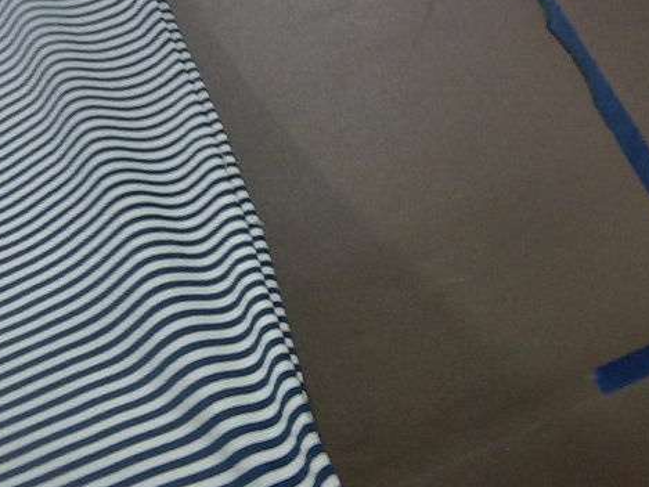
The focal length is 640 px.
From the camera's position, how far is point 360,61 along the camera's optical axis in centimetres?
29.2

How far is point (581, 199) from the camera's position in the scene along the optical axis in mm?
264

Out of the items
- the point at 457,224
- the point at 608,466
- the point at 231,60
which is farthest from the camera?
the point at 231,60

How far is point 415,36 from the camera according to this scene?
0.957 feet

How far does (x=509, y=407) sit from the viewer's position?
24.6 centimetres

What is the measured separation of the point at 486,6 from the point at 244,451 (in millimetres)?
220

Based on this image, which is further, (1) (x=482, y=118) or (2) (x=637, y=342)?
(1) (x=482, y=118)

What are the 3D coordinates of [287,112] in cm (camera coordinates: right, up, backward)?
(-1.7, 5.9, -28.8)

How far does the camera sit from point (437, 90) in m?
0.284

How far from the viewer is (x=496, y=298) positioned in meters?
0.257

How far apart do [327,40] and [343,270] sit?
109 millimetres

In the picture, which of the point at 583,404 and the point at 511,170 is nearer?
the point at 583,404

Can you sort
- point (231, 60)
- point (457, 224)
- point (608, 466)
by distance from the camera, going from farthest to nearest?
point (231, 60), point (457, 224), point (608, 466)

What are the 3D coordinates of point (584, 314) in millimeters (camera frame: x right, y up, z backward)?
(101, -28, -252)

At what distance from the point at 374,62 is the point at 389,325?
120 mm

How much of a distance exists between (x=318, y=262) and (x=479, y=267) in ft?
0.215

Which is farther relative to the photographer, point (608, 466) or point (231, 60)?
point (231, 60)

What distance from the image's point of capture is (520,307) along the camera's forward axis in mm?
255

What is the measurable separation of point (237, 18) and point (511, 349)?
19.5cm

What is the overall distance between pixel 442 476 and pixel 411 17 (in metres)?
0.199

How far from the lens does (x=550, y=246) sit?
0.260 metres

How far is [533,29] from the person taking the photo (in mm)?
287

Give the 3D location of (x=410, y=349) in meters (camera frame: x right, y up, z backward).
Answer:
(0.034, -0.042, -0.255)
